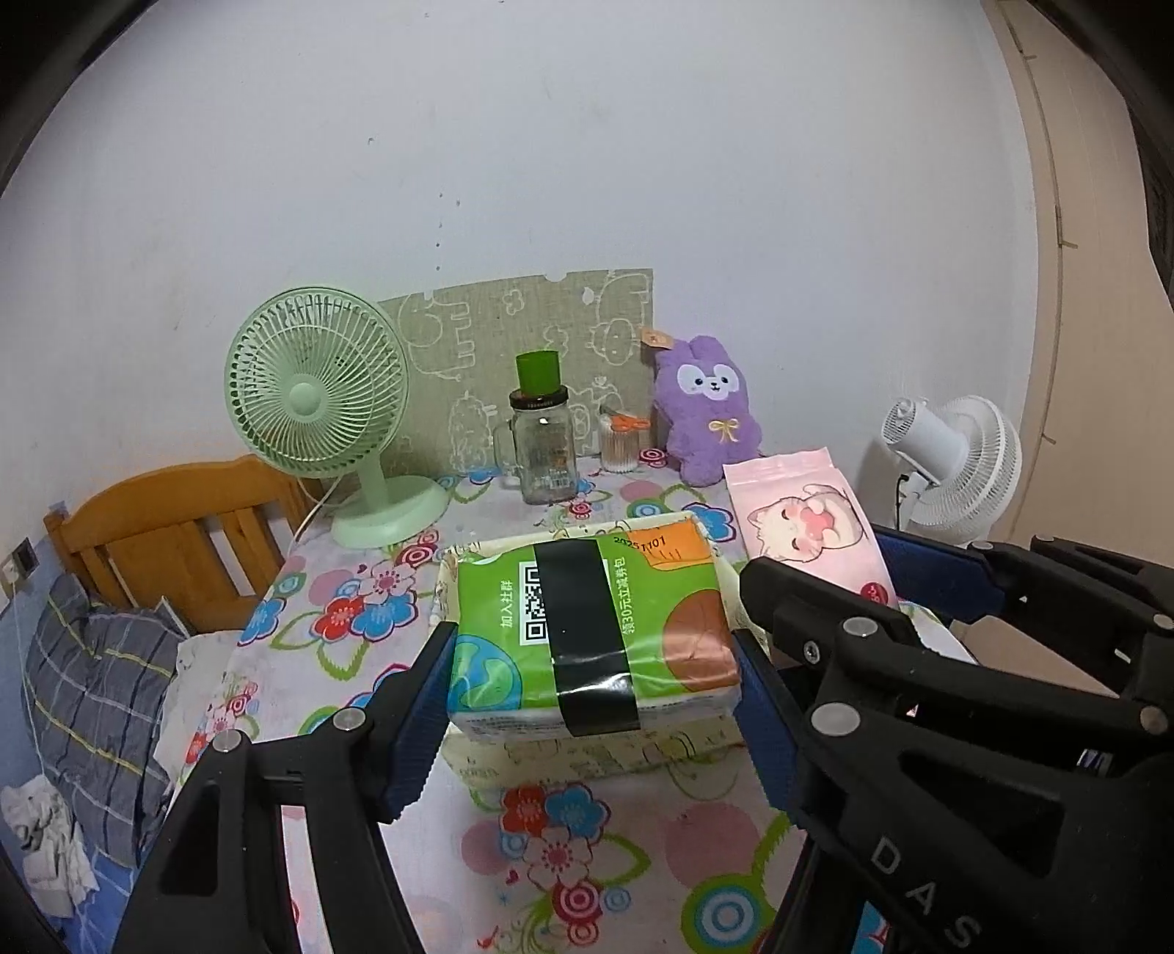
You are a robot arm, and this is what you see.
1. Does the green tissue pack measure under 100 mm across?
Yes
2. The pale yellow fabric basket at (588, 755) doesn't move, so does the green tissue pack have to travel farther from the camera or closer to the camera to get to it?
Farther
